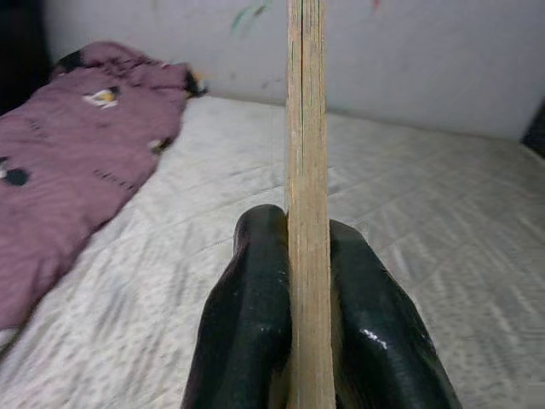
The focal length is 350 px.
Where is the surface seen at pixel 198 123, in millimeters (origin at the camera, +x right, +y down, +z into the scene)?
(-247, -257, 1115)

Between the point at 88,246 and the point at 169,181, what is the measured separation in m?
0.255

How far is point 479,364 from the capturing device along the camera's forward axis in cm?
52.3

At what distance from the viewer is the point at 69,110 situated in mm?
973

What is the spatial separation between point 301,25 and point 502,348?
65.1cm

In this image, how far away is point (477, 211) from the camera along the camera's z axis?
897 mm

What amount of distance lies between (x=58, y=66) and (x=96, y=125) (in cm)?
51.4

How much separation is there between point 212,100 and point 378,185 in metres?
0.724

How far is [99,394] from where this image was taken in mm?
420

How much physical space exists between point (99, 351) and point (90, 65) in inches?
43.68

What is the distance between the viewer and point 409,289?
24.89 inches

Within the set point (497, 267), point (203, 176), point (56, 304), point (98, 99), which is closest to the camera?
point (56, 304)

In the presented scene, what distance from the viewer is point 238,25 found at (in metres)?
1.234

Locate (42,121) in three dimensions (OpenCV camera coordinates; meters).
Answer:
(-0.620, -0.219, 0.916)

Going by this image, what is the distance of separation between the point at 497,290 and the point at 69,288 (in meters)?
0.762

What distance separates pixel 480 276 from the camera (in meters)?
0.690

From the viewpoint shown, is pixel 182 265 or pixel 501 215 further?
pixel 501 215

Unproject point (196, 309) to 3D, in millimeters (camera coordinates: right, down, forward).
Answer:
(-122, 164, 535)

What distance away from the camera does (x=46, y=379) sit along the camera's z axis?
1.400 ft

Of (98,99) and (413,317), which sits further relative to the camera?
(98,99)

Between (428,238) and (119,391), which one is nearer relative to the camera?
(119,391)

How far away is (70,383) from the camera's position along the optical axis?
426 millimetres

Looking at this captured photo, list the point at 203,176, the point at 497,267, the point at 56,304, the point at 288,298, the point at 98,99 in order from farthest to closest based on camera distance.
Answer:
the point at 98,99, the point at 203,176, the point at 497,267, the point at 56,304, the point at 288,298
